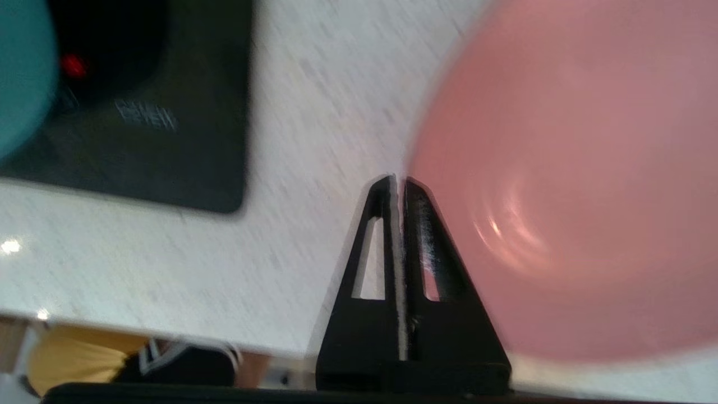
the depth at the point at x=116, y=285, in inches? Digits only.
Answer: 7.6
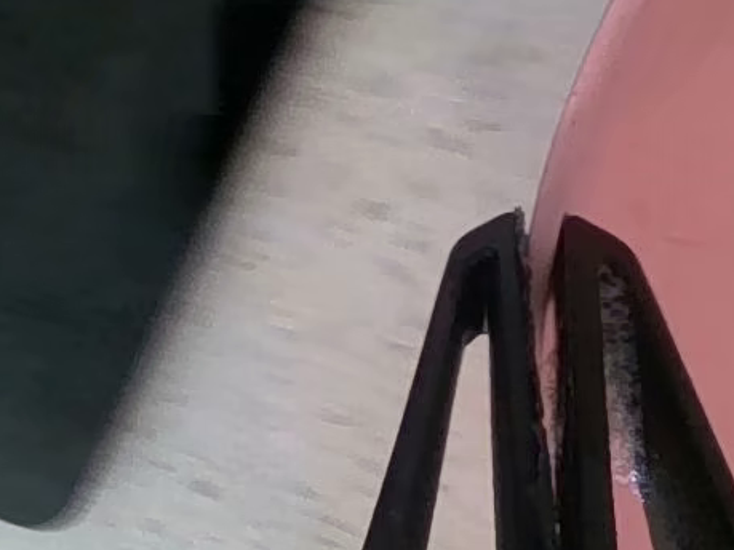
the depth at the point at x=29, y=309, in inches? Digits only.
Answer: 6.4
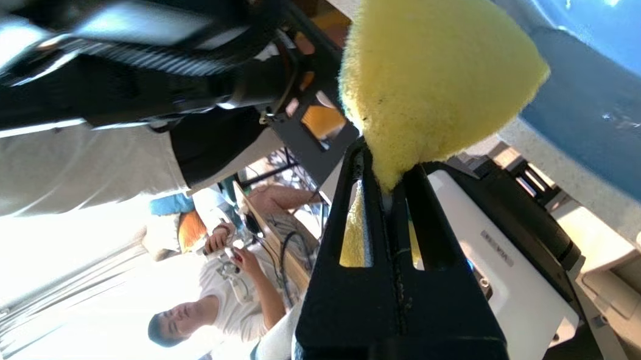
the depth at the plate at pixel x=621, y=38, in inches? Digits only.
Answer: 8.2
